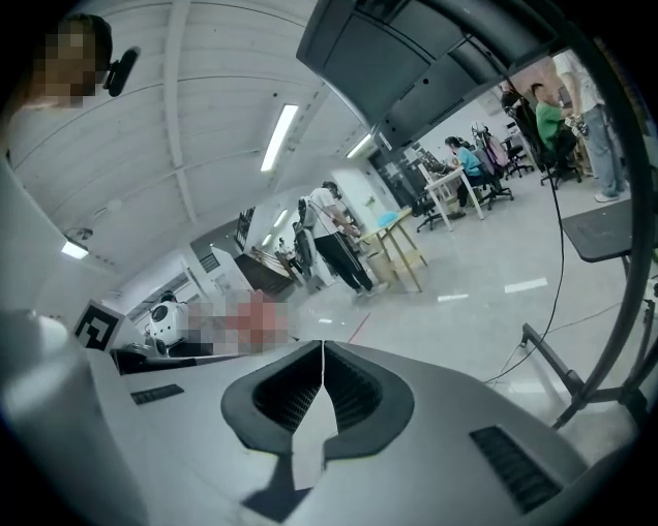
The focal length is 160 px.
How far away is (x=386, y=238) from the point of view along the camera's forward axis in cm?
426.5

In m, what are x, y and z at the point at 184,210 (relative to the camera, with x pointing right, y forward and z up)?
(-2.602, 2.131, 0.957)

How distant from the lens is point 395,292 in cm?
162.6

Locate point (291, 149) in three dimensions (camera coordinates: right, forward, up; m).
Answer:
(-0.624, 2.227, 1.901)

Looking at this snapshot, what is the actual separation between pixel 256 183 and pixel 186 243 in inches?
74.43

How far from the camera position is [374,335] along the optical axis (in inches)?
49.04

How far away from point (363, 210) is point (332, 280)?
202.0 centimetres

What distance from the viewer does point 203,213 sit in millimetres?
2601

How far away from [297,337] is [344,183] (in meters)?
3.73

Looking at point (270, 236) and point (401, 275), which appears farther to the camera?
point (270, 236)

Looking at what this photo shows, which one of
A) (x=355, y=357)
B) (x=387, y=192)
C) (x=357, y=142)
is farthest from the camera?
(x=387, y=192)

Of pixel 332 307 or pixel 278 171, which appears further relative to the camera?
pixel 278 171

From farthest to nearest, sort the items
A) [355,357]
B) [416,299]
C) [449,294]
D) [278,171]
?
[278,171] → [416,299] → [449,294] → [355,357]

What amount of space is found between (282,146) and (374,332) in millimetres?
3178

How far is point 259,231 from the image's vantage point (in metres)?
4.95

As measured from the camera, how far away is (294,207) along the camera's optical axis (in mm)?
4344

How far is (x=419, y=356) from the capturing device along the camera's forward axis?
81.0cm

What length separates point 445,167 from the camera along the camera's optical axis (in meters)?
1.60

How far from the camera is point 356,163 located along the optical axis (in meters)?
4.36

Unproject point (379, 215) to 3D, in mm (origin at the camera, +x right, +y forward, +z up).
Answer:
(516, 1527, 489)

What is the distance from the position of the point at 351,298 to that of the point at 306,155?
3293 millimetres

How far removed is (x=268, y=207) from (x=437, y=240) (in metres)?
4.38

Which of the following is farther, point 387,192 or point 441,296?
point 387,192
